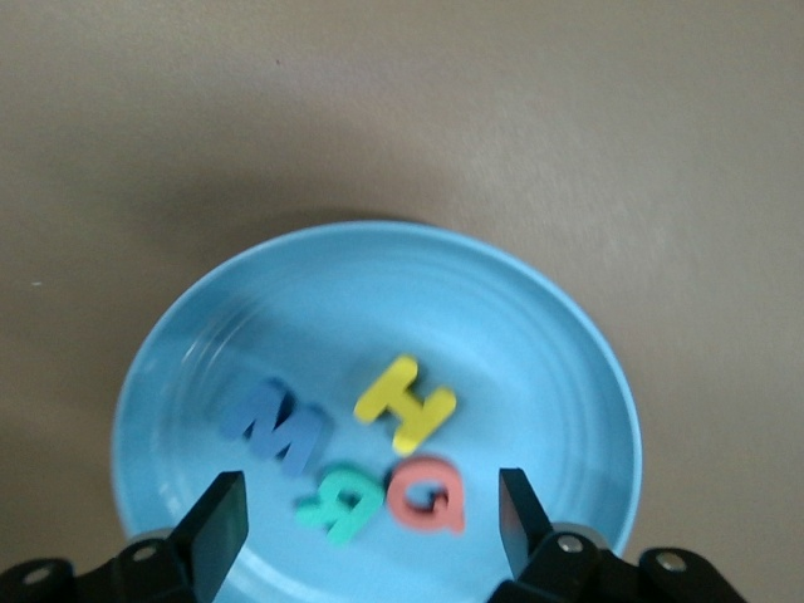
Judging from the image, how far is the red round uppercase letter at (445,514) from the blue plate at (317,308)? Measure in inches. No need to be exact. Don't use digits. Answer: Four inches.
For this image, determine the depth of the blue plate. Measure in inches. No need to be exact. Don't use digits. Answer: Seven inches.
